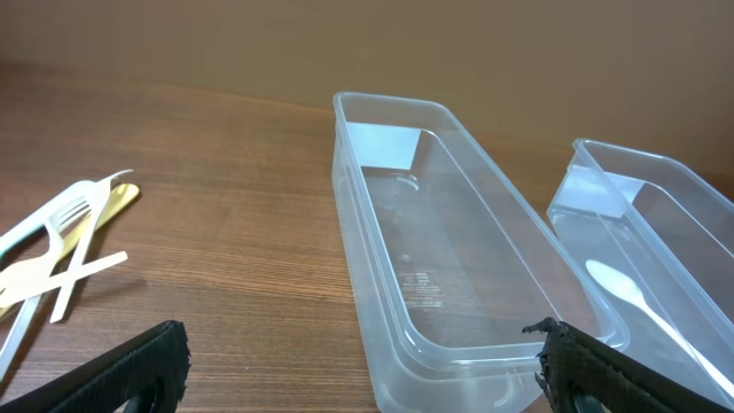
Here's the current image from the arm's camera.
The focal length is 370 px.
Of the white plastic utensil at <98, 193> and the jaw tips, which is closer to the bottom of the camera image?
The jaw tips

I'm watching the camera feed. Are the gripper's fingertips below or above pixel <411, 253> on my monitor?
Below

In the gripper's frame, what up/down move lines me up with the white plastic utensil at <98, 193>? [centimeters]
Down 6.0 cm

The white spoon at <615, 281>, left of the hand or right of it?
Right

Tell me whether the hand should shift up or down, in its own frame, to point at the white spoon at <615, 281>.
Down

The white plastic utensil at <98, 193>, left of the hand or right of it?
Left

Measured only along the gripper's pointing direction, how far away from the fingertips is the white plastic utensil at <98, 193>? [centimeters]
Around 22.8 cm

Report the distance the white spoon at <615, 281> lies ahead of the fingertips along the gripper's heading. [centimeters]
Around 23.6 cm

